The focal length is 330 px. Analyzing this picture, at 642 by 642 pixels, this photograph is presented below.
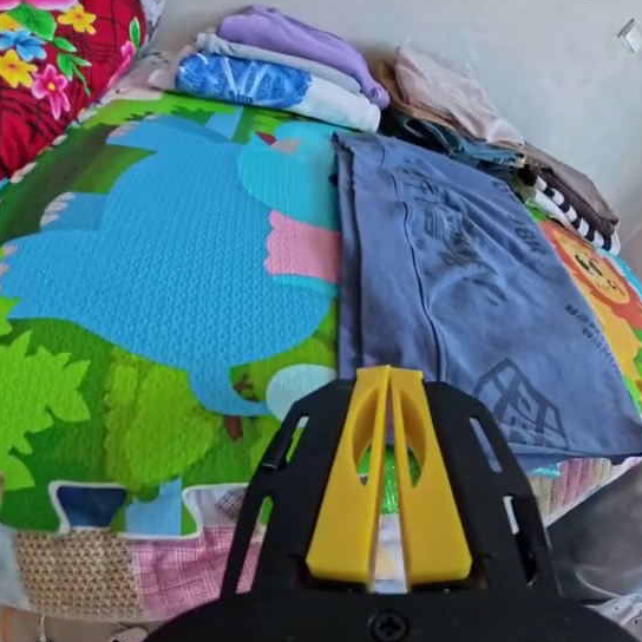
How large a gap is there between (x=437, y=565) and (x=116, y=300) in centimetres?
24.5

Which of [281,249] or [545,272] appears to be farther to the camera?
[545,272]

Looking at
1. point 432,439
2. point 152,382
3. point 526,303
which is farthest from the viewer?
point 526,303

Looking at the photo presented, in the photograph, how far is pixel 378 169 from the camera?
44.7 centimetres

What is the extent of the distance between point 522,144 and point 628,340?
49.8cm

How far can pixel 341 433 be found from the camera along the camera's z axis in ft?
0.294

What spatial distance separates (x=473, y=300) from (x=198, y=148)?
374 mm

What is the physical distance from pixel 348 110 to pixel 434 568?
0.673m

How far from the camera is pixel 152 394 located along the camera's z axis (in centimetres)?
18.8

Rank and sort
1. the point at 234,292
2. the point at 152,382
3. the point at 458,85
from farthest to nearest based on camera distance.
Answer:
the point at 458,85 > the point at 234,292 > the point at 152,382

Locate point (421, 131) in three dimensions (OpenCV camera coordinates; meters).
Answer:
(0.183, -0.388, 0.597)

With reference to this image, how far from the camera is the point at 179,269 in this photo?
0.830 ft

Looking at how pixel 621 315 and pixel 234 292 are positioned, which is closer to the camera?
pixel 234 292

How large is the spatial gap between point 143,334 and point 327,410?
0.165 m

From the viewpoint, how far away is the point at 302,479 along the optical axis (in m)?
0.076

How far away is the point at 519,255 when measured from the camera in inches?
16.41

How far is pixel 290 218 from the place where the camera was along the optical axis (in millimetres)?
339

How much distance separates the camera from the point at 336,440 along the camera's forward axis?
87mm

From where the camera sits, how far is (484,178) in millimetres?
569

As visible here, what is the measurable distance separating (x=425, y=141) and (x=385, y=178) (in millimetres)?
280

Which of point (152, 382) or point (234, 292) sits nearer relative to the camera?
point (152, 382)

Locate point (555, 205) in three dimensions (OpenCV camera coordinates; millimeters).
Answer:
(585, -322, 695)

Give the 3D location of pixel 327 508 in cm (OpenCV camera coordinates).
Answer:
(0.0, 4.2, 6.8)
